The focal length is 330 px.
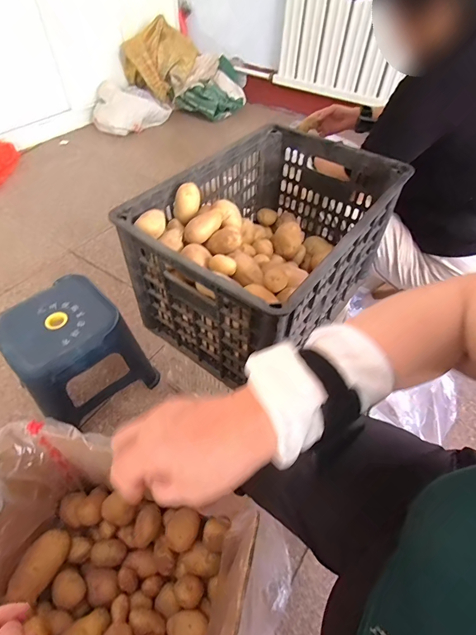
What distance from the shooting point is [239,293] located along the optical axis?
17.16 inches

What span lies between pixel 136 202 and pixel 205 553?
0.61 meters

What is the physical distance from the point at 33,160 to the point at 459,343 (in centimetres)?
200.4

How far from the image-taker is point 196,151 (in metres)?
1.86

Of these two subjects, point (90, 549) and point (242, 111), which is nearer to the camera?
point (90, 549)

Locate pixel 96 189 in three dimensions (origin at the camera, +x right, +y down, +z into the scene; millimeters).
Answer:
(-659, -598, 1561)

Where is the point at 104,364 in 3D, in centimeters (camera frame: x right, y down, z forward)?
(-38.1, 13.4, 95.6)

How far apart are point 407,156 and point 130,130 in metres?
1.64

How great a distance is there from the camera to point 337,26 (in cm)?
168.3

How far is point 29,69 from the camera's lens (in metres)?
1.67

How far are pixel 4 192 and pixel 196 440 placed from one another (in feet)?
5.84

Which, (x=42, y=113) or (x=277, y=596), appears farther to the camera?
(x=42, y=113)

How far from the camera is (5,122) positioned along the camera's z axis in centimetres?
167.3

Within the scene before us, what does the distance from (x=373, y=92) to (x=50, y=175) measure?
1.68 m

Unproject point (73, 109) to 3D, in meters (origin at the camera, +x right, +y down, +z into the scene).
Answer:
(-0.923, -1.166, 1.871)

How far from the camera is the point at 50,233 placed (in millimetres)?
1330

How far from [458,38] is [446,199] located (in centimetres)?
29.2

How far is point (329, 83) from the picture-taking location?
1868 mm

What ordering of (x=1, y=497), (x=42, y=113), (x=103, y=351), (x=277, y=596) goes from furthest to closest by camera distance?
(x=42, y=113) > (x=103, y=351) > (x=277, y=596) > (x=1, y=497)

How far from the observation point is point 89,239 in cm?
130.5

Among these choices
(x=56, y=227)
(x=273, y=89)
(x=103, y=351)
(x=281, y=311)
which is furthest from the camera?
(x=273, y=89)

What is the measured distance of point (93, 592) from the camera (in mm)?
574

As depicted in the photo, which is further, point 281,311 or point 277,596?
point 277,596
